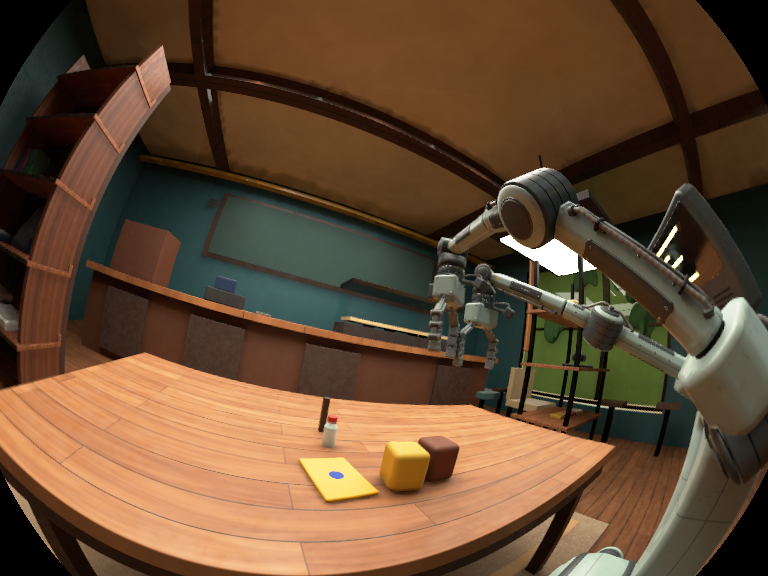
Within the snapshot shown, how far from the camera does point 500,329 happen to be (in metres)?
5.29

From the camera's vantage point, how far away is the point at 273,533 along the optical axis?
242mm

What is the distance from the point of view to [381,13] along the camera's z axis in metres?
1.24

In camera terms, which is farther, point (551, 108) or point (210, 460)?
point (551, 108)

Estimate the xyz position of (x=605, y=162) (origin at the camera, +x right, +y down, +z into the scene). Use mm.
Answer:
(2500, -1417, 1867)

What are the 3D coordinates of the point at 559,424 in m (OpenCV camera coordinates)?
(1.613, 1.255, 1.729)

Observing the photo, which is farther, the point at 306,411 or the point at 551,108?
the point at 551,108

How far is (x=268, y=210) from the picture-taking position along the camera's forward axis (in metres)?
4.17

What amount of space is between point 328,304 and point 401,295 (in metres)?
1.78

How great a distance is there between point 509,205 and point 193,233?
498.1 centimetres

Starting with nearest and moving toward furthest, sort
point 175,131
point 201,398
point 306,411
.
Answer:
1. point 201,398
2. point 306,411
3. point 175,131

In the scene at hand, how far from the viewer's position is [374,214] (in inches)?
201.06

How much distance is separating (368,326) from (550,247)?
8.035 feet

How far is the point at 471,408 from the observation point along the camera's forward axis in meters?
1.48

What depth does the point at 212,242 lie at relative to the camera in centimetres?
370.4

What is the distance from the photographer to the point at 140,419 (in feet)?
1.21

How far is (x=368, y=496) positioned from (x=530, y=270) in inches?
155.82

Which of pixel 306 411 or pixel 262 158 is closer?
pixel 306 411

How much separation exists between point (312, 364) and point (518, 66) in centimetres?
376.3

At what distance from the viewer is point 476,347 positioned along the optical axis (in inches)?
229.88

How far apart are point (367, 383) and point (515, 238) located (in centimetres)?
309.4

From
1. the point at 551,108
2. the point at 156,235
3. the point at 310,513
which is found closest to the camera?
the point at 310,513

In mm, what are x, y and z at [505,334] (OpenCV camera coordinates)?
(2664, 1020, 5121)
